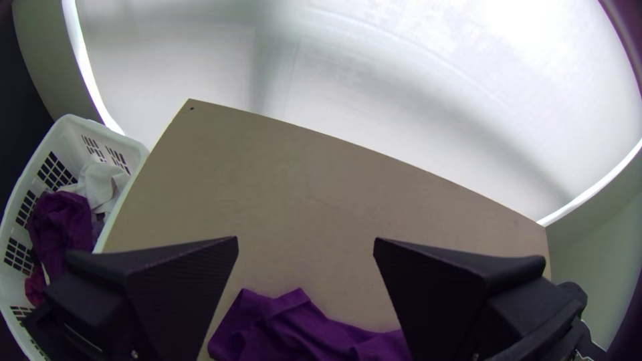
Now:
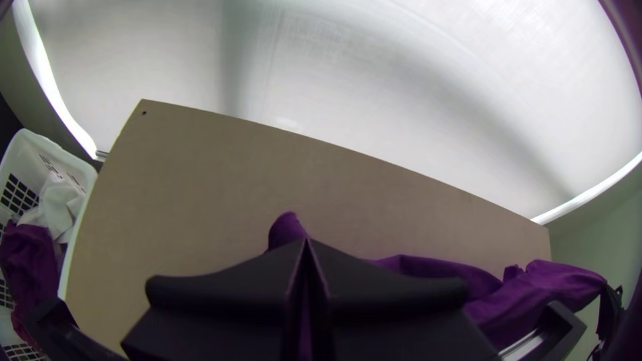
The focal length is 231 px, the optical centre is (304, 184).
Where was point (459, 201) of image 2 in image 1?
[444, 187]
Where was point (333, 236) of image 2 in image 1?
[334, 200]
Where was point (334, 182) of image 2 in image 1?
[336, 162]
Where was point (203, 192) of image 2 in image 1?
[239, 163]
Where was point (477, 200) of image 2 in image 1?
[463, 189]
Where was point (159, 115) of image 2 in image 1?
[204, 110]
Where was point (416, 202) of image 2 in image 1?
[404, 183]
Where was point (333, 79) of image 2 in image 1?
[336, 88]
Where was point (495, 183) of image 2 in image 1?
[485, 180]
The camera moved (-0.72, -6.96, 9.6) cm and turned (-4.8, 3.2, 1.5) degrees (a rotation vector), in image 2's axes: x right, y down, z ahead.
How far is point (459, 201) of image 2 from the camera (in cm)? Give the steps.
In image 1: (444, 187)
Lens distortion: too large to triangulate
Estimated depth ≈ 35.9 cm
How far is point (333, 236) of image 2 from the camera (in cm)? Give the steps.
In image 1: (334, 200)
Lens distortion: small
Corrected for the turn = (334, 200) rotated by (4.8, -3.2, -1.5) degrees = (321, 180)
Parallax in y = 180 - 236 = -56 px
Pixels from centre = 180 - 184 = -4 px
Depth = (focal length × move down - pixels from centre × move ahead) / parallax = (231 × (-6.96) - (-4) × 9.6) / (-56) = (-1607.76 - (-38.4)) / (-56) = -1569.36 / (-56) = 28.0 cm
